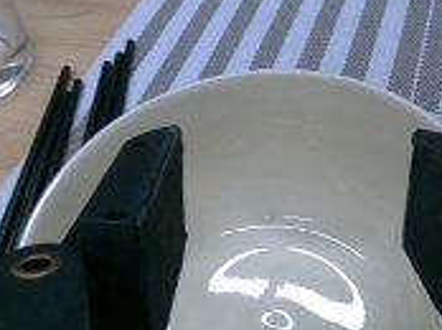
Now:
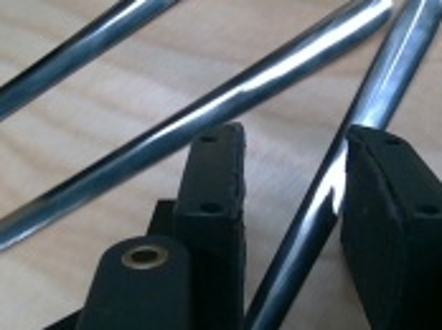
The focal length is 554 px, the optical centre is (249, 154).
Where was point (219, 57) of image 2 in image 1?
out of view
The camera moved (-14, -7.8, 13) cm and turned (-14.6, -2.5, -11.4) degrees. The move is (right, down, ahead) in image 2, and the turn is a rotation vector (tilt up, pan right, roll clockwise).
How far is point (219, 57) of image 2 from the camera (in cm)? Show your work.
Match in image 1: out of view, so can't triangulate
Depth: about 13.2 cm
